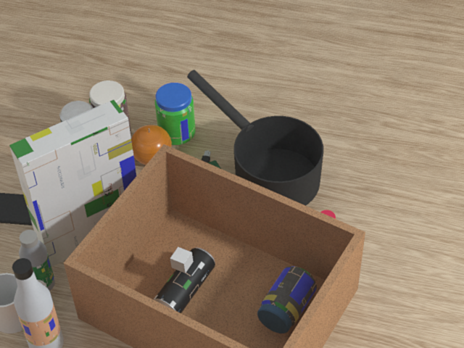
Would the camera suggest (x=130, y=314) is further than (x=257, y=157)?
No

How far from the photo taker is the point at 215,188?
176.6cm

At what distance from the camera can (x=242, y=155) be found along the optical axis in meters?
1.946

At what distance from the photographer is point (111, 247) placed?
1722 millimetres

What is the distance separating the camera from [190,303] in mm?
1758

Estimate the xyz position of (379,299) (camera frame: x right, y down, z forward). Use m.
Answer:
(0.262, 0.222, 1.759)

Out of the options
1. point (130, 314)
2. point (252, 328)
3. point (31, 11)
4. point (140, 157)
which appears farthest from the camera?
point (31, 11)

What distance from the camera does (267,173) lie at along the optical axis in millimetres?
1948

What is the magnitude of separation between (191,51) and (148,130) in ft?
1.079

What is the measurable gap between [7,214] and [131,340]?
38.6 cm

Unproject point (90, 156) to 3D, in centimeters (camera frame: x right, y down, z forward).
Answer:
(-24.0, -3.0, 167.5)

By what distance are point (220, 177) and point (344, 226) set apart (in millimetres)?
239

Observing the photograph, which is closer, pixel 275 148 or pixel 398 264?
pixel 398 264

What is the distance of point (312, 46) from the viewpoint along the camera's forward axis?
86.14 inches

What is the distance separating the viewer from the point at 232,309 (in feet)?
5.736

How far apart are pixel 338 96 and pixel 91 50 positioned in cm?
55.8

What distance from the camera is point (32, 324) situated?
1.614 meters
